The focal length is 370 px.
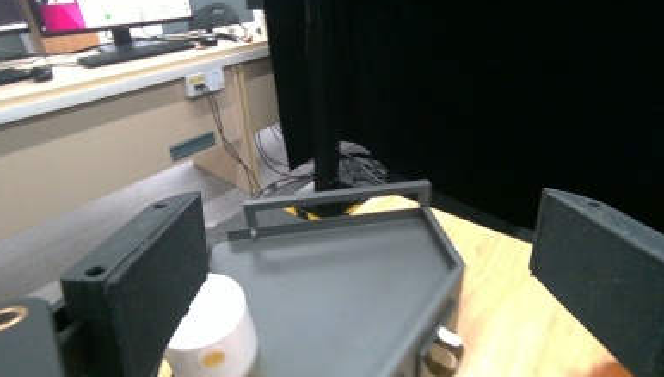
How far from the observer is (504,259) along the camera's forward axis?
27.17 inches

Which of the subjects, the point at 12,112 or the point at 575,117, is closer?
the point at 575,117

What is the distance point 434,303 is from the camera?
0.388 meters

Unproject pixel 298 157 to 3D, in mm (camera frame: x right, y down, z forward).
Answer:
(-172, -159, 1918)

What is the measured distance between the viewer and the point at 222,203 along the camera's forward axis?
212.5cm

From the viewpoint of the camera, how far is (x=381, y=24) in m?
1.302

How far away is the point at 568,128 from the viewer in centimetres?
91.7

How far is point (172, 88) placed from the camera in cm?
156.4

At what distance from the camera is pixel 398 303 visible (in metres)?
0.399

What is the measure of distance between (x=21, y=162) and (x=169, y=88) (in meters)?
0.584

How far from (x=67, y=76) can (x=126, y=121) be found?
24.3 centimetres

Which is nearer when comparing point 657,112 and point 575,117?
point 657,112

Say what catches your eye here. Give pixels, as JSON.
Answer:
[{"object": "racked jar", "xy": [209, 334]}]

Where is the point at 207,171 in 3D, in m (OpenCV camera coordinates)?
(-0.826, -0.115, 2.467)

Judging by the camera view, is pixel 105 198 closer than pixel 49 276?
No

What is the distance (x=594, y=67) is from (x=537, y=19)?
174mm

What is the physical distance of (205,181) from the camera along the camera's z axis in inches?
92.86

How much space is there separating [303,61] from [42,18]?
3.206 feet
